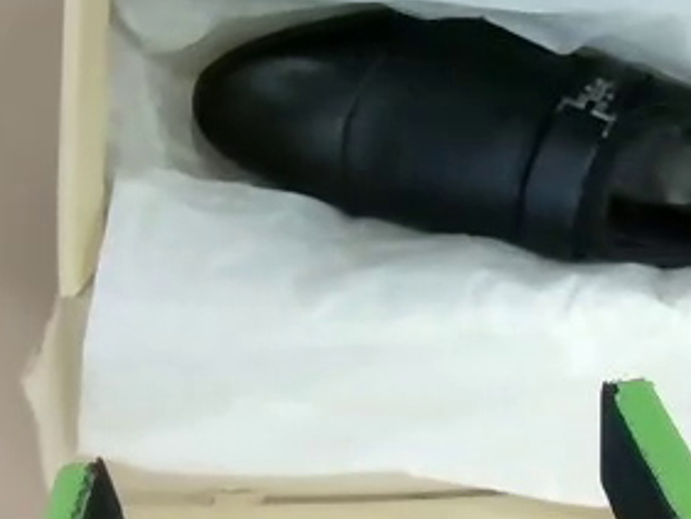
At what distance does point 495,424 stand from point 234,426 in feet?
0.373

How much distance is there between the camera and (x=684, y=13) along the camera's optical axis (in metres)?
0.309

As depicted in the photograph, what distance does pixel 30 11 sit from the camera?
0.360m

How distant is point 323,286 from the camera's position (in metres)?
0.316

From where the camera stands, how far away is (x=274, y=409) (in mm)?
364

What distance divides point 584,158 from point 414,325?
89 mm

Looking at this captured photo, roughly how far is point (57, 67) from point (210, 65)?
0.234ft

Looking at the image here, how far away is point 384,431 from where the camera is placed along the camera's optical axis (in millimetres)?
385

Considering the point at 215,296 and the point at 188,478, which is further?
the point at 188,478

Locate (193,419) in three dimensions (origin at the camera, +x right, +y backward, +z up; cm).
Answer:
(-6.3, -36.0, -6.7)

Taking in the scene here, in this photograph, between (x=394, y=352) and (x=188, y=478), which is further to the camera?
(x=188, y=478)

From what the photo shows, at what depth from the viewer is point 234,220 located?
1.033 ft

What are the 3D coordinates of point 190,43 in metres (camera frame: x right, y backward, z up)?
(-0.065, -0.360, 0.090)

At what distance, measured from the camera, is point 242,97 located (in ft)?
1.141

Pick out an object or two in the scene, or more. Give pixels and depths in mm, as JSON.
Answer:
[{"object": "shiny black leather shoe", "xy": [488, 148], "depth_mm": 331}]

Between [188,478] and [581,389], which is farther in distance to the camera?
[188,478]

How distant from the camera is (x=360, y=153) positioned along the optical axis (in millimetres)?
337

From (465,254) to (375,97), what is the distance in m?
0.070
